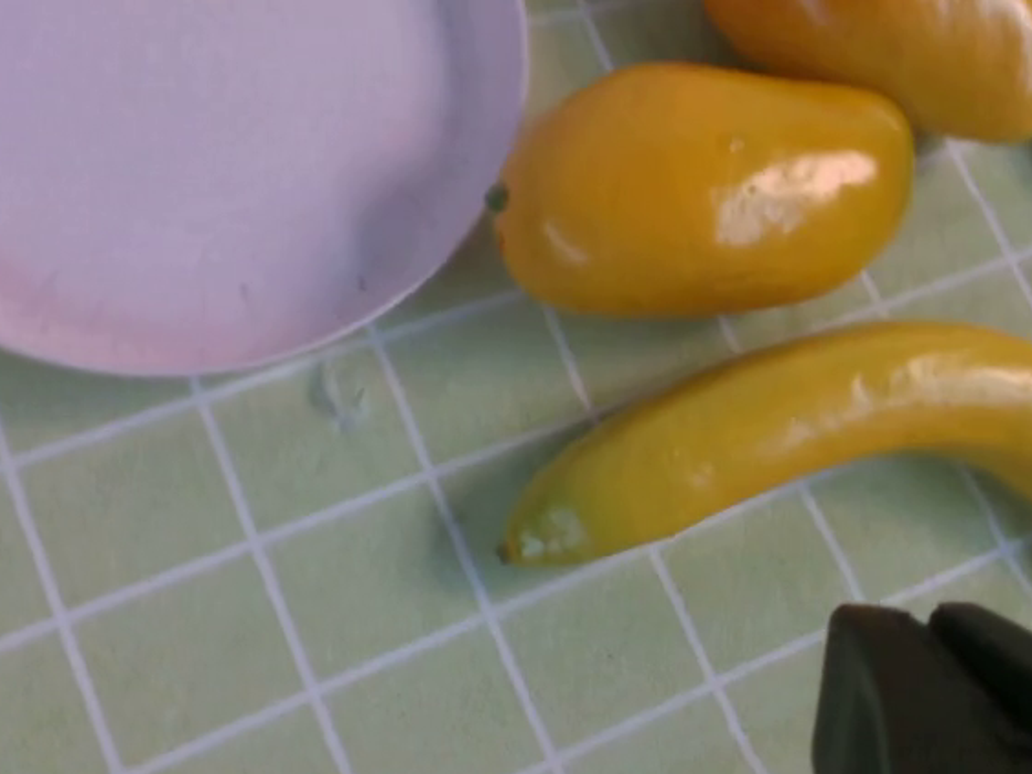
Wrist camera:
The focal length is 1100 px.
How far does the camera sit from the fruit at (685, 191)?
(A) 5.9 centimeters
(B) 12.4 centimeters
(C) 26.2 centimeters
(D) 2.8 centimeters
C
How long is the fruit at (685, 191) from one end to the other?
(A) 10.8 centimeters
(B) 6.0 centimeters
A
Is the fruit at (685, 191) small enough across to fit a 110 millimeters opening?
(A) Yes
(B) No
A
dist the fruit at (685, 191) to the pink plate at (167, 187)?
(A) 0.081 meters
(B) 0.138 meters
B
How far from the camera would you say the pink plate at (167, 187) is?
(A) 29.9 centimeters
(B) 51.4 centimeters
A
